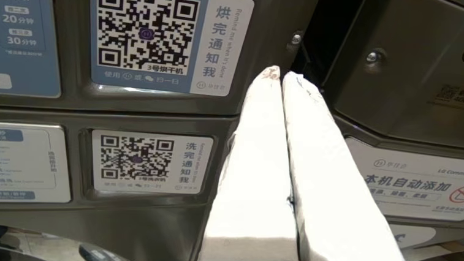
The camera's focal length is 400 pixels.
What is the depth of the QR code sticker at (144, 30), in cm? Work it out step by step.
Real span ~ 6.1 cm
Endpoints: (97, 24), (193, 38)
Span in the image = sqrt((193 - 97)**2 + (38 - 24)**2) = 97 px
Depth = focal length * real span / span in the image = 400 * 6.1 / 97 = 25.2 cm
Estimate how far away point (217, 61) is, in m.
0.287
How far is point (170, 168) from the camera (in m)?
0.369
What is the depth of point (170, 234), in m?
0.458
